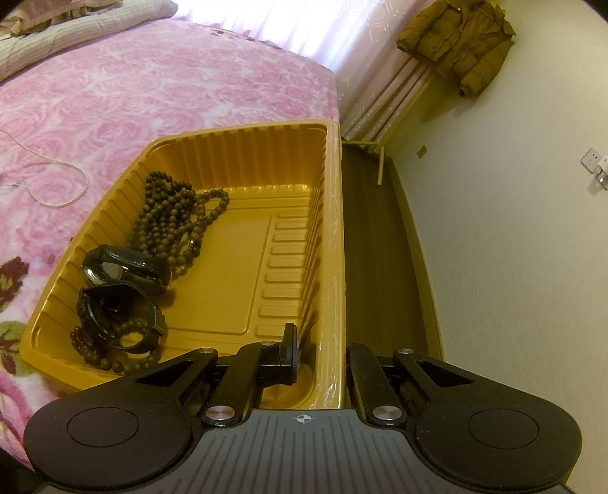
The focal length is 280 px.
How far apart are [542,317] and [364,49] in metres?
1.70

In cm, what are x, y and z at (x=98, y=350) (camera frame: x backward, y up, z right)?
(-14.3, -5.7, -13.5)

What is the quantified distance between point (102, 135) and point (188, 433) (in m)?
0.42

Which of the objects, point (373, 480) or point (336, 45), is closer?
point (373, 480)

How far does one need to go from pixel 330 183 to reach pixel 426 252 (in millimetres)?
1395

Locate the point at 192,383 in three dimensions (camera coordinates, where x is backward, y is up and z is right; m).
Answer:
(-0.066, -0.032, -0.030)

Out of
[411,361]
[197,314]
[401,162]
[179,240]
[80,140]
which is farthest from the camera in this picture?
[401,162]

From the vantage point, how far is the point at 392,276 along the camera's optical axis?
1346 millimetres

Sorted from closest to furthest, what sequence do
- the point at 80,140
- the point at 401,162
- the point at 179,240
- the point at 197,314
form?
the point at 197,314 < the point at 179,240 < the point at 80,140 < the point at 401,162

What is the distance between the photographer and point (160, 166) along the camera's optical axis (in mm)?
269

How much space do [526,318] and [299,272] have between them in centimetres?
97.3

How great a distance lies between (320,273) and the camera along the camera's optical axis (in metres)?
0.12

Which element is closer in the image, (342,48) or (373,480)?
(373,480)

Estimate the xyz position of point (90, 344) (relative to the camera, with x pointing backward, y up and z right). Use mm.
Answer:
(-141, -53, -139)

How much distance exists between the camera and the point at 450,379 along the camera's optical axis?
7.0 centimetres

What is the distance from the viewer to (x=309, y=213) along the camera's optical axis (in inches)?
9.14

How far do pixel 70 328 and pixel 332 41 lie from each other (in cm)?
189.3

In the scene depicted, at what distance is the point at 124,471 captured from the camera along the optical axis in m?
0.03

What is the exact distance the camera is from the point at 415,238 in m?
1.52

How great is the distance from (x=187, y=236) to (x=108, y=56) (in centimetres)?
67.6

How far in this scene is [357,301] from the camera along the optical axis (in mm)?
1167

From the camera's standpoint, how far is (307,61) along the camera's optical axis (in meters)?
0.98
